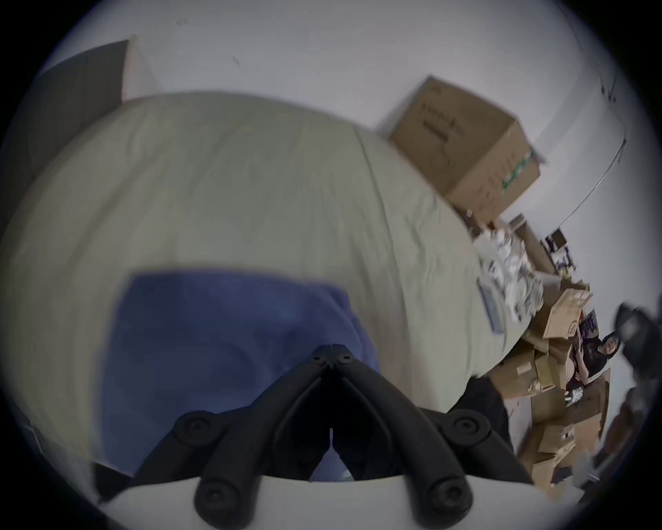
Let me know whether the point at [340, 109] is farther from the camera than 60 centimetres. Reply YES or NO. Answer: YES.
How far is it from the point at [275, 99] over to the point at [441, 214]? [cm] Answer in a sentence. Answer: As the crow flies, the point at [275, 99] to the point at [441, 214] is 88.5 centimetres.
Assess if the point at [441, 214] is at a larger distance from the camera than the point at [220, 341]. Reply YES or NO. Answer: YES.
